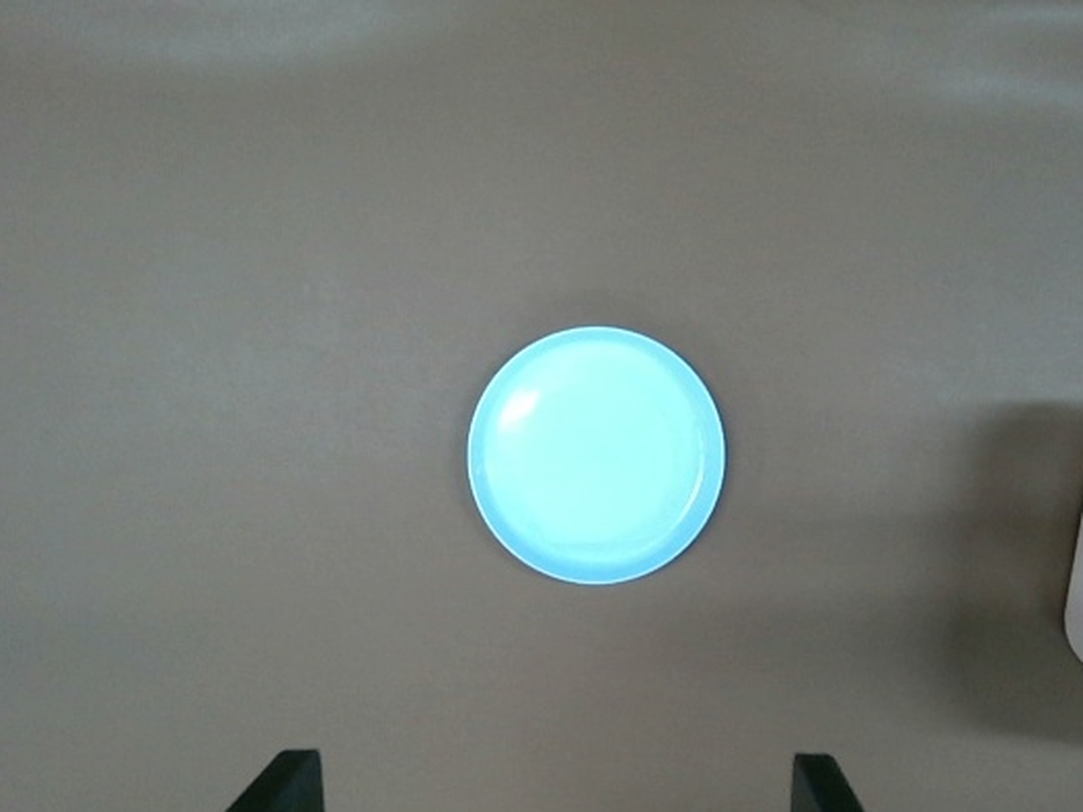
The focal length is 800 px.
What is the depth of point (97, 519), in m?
0.596
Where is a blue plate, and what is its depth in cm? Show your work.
Position in the image: (596, 428)
Endpoints: (469, 455), (724, 455)
Span in pixels = 724 - 469 = 255 px
Actual span ≈ 18.7 cm
Distance = focal length × actual span / span in pixels = 800 × 18.7 / 255 = 58.7 cm
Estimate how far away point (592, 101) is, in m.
0.577
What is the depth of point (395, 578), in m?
0.601
